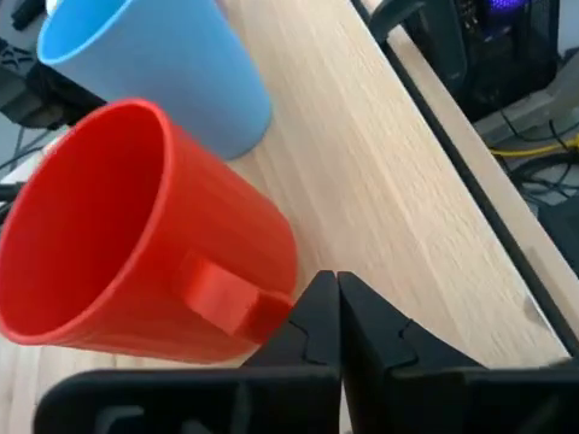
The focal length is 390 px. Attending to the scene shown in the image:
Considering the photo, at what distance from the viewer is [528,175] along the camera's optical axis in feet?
3.535

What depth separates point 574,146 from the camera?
3.425ft

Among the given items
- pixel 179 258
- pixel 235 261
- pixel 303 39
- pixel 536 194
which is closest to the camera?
pixel 179 258

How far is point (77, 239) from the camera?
16.8 cm

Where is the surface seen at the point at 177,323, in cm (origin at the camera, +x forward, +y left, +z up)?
(12.8, 3.6, -3.5)

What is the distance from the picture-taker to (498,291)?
5.72 inches

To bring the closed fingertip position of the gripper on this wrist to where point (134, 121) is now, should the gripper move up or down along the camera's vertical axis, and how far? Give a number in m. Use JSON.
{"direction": "up", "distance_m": 0.055}

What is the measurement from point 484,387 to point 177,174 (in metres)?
0.100

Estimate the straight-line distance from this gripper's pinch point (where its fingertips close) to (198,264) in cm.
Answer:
4.2

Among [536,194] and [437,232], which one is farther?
[536,194]

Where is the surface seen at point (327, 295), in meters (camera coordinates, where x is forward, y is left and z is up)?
(0.088, -0.009, -0.018)

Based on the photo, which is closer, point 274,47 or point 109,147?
point 109,147

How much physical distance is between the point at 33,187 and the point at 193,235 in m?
0.083

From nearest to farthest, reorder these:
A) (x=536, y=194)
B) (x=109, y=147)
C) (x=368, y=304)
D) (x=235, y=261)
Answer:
(x=368, y=304) → (x=235, y=261) → (x=109, y=147) → (x=536, y=194)

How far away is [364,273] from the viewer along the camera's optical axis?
0.178m

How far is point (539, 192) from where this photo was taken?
3.435 feet

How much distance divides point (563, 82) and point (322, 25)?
97.4cm

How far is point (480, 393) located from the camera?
37 millimetres

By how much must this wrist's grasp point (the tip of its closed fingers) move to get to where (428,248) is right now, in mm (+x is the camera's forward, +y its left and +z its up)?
(58, -45, 5)

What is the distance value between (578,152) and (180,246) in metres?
1.248

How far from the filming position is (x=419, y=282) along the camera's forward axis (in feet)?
0.534

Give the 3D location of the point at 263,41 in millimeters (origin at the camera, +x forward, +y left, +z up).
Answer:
(295, 19, 132)

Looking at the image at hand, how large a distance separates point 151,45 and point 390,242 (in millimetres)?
134

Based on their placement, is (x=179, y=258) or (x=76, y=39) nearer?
(x=179, y=258)

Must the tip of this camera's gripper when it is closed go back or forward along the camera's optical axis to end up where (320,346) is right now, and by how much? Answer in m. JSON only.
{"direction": "back", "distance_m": 0.044}

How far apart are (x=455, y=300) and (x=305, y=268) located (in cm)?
7.2

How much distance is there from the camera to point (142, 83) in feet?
0.587
